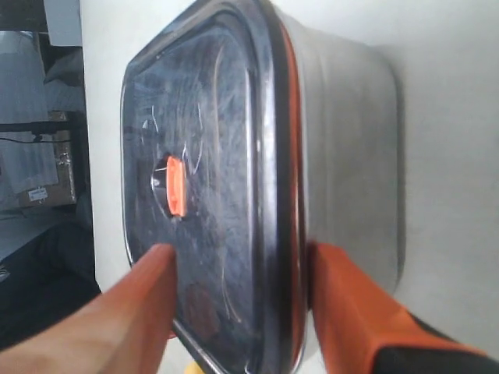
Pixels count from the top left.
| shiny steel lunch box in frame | yes |
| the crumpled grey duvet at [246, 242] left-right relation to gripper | not in view |
